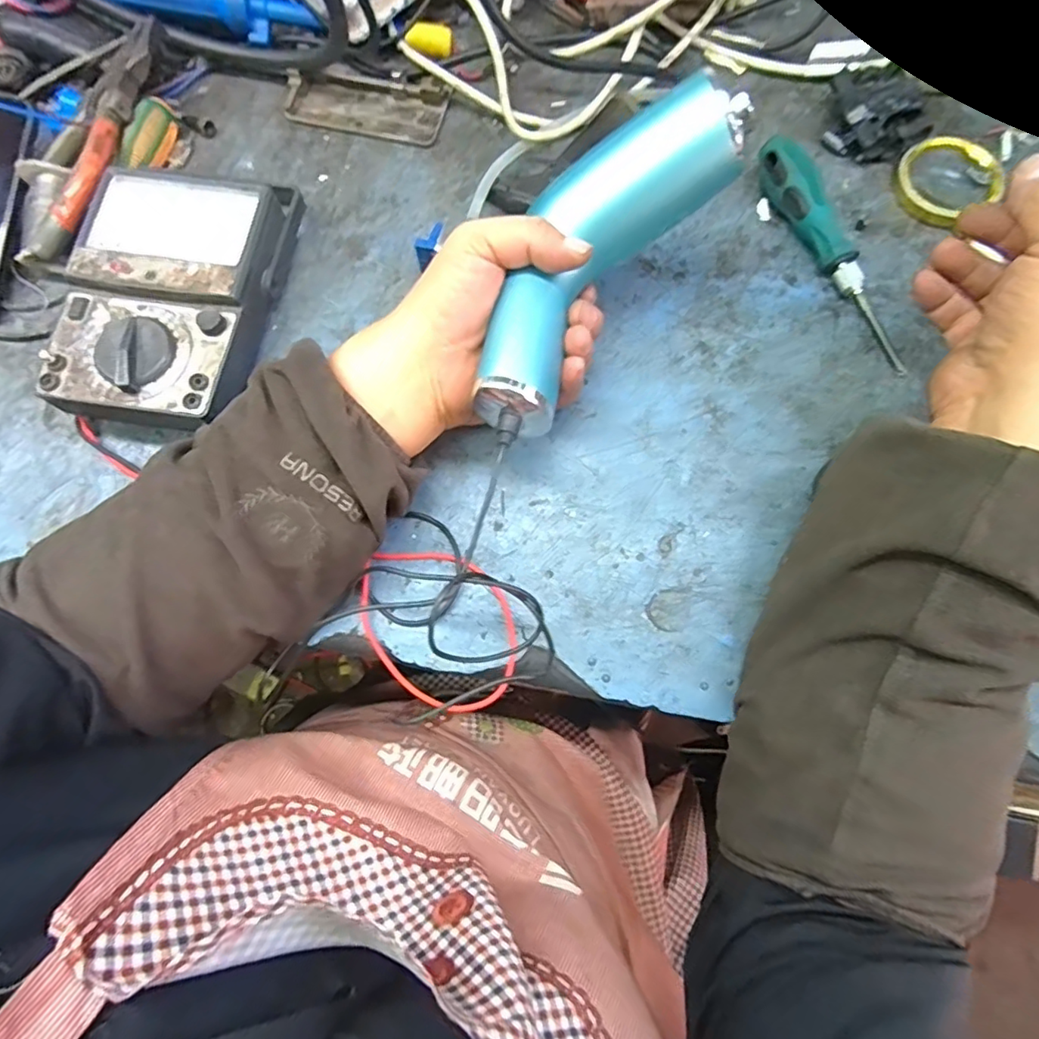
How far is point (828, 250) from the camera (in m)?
0.371
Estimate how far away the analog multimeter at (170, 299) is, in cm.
37.7
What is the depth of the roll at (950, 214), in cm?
40.3
